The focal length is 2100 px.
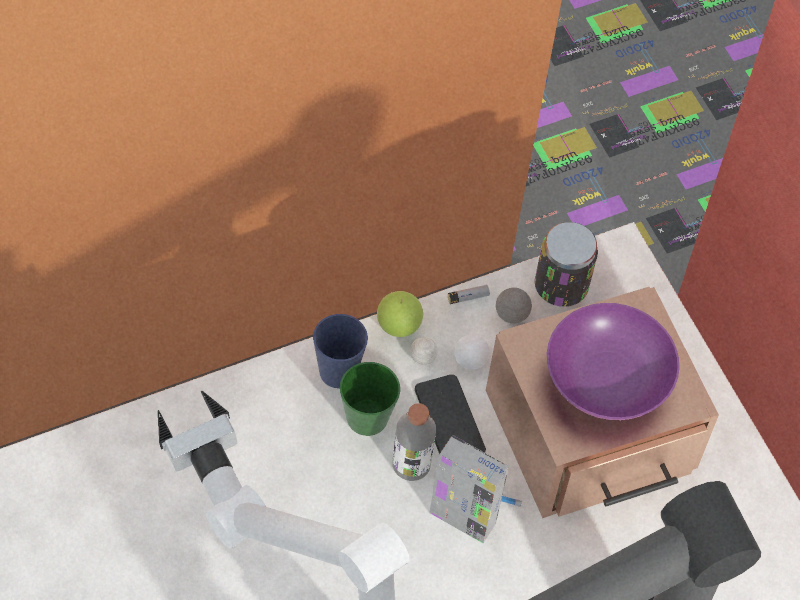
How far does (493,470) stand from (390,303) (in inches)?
15.58

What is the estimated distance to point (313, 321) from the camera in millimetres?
3973

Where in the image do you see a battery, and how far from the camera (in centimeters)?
(468, 294), 332.1 centimeters

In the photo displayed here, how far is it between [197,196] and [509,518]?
2.512 feet

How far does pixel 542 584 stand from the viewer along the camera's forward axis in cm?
309.0

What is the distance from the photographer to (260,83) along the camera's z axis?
3264 millimetres

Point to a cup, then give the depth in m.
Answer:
(369, 396), 3.221 m

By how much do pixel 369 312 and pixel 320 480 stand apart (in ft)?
3.014

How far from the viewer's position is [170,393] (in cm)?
321.8

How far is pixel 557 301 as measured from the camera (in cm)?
332.1

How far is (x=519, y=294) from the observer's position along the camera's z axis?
3281 millimetres

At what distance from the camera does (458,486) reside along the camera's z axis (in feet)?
9.900

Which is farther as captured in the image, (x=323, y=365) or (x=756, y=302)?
(x=756, y=302)

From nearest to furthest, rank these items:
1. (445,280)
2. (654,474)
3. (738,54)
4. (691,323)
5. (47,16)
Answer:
(47,16) → (654,474) → (691,323) → (445,280) → (738,54)

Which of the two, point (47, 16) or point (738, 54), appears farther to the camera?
point (738, 54)

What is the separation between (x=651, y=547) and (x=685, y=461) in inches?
22.88

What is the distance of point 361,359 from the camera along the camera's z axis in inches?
125.57

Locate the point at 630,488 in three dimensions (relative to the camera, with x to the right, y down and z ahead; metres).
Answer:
(0.344, 0.281, 3.141)

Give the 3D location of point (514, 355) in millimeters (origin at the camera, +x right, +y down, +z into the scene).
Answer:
(168, 81, 3088)
